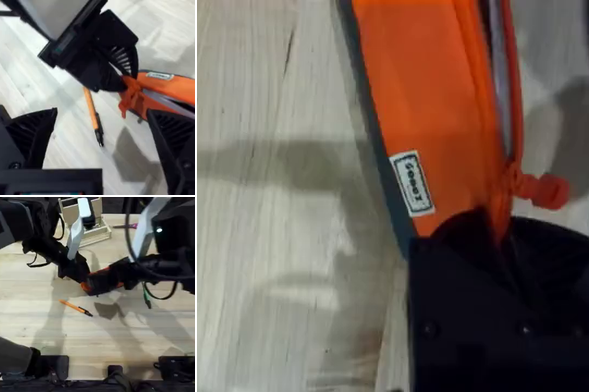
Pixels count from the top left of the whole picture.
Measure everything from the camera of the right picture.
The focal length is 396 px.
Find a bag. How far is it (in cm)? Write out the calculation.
Pixel: (436, 120)
Endpoints: (381, 134), (521, 90)
Size in pixels = sqrt((521 - 381)^2 + (134 - 90)^2) = 147 px
Actual size ≈ 7.3 cm
Depth = focal length * actual size / size in pixels = 396 * 7.3 / 147 = 19.7 cm
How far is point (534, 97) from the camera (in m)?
0.291
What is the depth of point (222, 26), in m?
0.256
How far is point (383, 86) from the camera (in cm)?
20.7
